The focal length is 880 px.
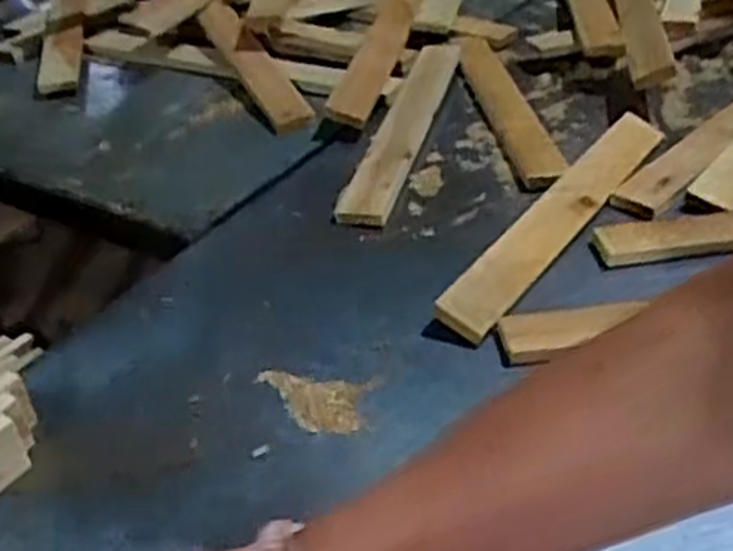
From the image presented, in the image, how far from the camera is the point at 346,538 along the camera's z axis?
14.84 inches

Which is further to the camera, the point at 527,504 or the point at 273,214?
the point at 273,214

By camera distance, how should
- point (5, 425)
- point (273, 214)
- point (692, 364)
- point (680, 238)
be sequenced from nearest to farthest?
1. point (692, 364)
2. point (5, 425)
3. point (680, 238)
4. point (273, 214)

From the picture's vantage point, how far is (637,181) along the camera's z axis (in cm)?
91.2

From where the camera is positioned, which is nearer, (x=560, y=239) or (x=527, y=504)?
(x=527, y=504)

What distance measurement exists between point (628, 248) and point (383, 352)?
0.850 ft

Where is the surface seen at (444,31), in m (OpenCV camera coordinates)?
(0.116, -0.358, 1.312)

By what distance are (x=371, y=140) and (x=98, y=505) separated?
0.579 m

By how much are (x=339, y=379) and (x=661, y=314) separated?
1.267ft

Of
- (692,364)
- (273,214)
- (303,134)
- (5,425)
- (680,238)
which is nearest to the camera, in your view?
(692,364)

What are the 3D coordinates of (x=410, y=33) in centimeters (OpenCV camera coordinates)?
(6.5, -35.5, 131.1)

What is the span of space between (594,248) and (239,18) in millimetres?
806

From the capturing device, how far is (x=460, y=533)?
36.5cm

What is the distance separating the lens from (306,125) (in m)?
1.139

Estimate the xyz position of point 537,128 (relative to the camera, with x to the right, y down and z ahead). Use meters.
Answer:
(0.208, -0.177, 1.065)

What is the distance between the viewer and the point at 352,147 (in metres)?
1.060

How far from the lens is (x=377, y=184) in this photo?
0.981 m

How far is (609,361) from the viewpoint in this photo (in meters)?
0.360

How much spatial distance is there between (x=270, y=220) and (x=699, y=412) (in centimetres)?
65.2

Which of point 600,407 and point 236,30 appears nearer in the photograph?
point 600,407

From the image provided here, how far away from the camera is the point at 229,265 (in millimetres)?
861

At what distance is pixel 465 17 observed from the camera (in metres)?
1.390

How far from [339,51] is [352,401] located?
72.6cm
